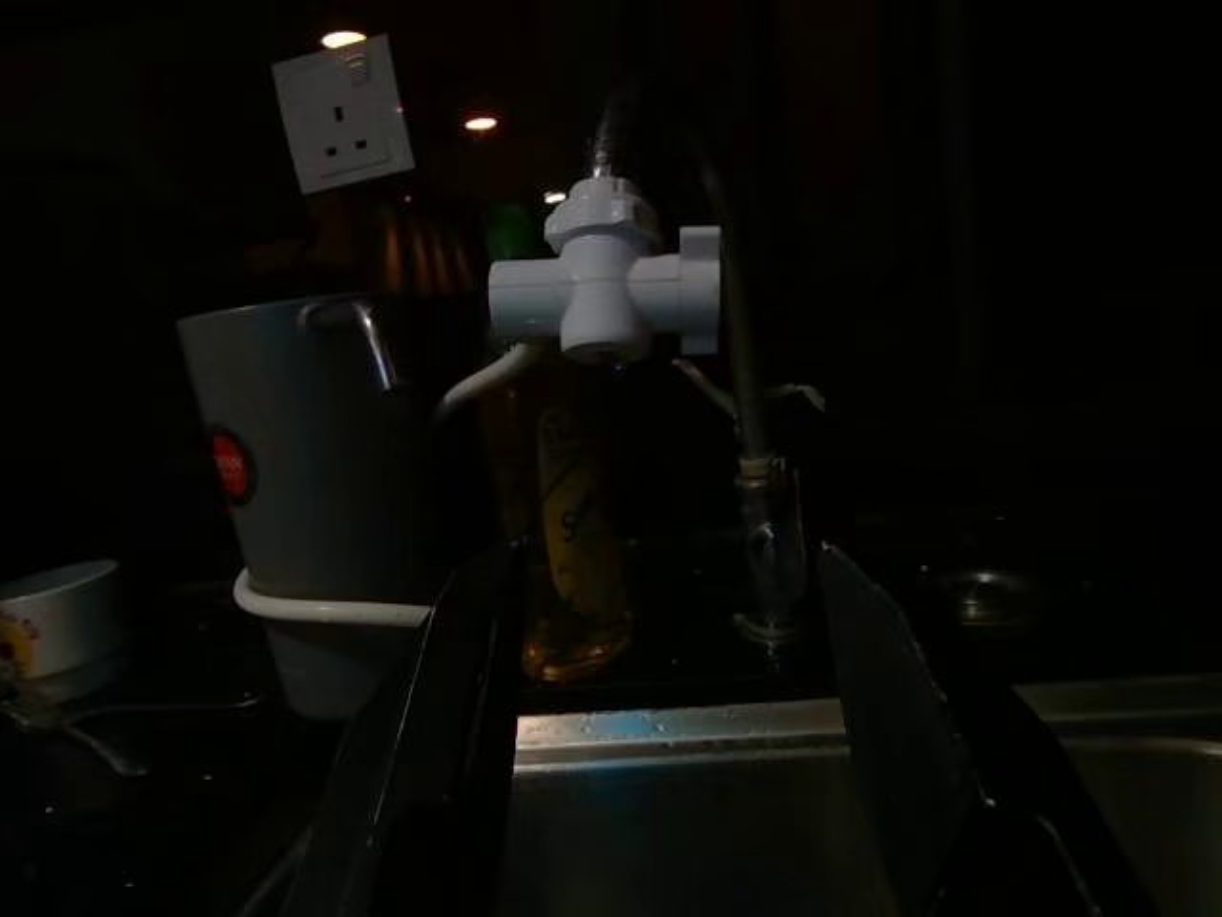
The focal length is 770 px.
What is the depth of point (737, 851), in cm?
40.0
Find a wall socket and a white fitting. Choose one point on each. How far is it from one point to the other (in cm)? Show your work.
Wall socket: pixel (346, 109), depth ≈ 50.0 cm
White fitting: pixel (606, 298), depth ≈ 26.5 cm
Gap across the image ≈ 23.7 cm
Depth gap = 50.0 − 26.5 = 23.5 cm
Distance = √(gap across the image² + depth gap²) = √(23.7² + 23.5²) = 33.4 cm
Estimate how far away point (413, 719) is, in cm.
6.8
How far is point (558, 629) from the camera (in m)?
0.449
